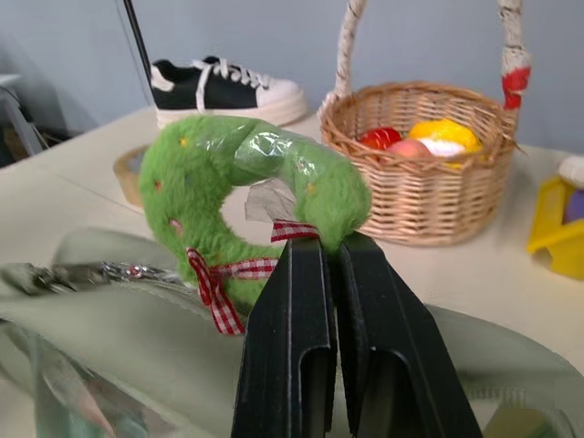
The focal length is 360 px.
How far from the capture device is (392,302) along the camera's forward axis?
6.6cm

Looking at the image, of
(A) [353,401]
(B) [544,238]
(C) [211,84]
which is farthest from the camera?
(C) [211,84]

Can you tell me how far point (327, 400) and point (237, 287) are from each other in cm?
5.5

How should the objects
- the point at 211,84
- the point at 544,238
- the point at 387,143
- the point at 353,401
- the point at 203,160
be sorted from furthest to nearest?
the point at 211,84, the point at 387,143, the point at 544,238, the point at 203,160, the point at 353,401

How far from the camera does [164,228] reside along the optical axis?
0.372 feet

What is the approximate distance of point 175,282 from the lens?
14.7 centimetres

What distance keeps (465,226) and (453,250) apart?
0.026 meters

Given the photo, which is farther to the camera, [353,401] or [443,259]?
[443,259]

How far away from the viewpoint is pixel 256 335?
62mm

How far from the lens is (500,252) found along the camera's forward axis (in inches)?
13.57

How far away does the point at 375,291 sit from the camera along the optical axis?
68 mm

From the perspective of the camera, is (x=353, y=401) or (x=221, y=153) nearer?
(x=353, y=401)

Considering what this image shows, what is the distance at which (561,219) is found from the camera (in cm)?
31.7

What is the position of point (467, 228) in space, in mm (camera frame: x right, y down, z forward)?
(172, 12, 350)

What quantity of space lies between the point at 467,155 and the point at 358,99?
0.549ft

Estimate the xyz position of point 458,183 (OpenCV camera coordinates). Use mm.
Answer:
(143, -28, 307)

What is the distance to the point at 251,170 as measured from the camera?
111 millimetres

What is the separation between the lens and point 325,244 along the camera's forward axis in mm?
89

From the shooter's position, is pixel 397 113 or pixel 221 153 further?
pixel 397 113

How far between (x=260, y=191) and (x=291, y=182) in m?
0.014

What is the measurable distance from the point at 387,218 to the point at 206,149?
0.866 feet

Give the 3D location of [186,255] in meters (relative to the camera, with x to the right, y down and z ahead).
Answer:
(-0.033, 0.012, 0.113)

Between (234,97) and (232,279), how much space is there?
20.51 inches
